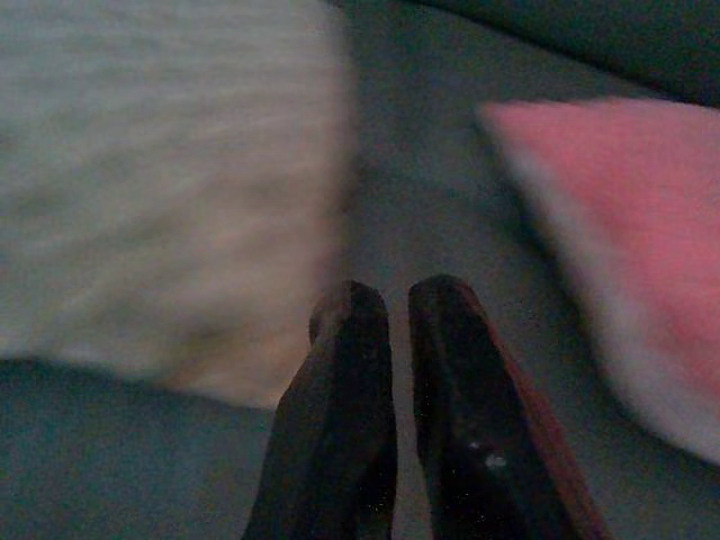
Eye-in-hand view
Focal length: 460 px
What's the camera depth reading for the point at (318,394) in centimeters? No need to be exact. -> approximately 6 cm
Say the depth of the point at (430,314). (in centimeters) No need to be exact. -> approximately 8 cm
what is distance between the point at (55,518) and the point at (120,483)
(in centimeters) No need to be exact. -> approximately 2 cm
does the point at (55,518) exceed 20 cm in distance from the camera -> nope
